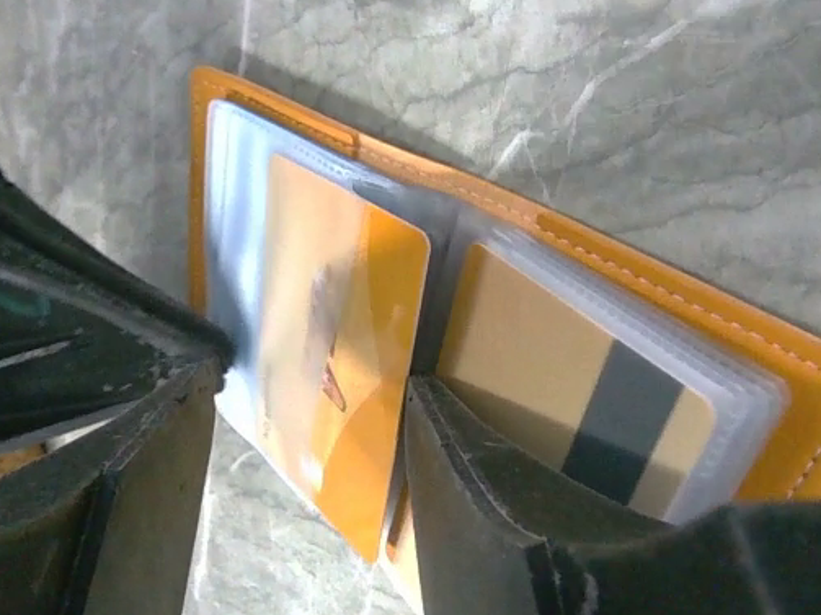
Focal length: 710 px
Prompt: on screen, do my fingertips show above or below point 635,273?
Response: below

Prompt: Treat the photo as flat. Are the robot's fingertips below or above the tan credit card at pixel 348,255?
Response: below

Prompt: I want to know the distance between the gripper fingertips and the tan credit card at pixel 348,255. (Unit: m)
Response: 0.028 m

